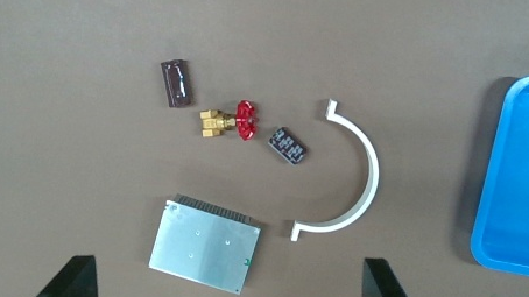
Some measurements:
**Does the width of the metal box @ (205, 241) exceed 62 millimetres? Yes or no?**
Yes

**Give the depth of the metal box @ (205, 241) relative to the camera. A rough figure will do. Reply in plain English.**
The range from the camera to the metal box @ (205, 241) is 60 centimetres.

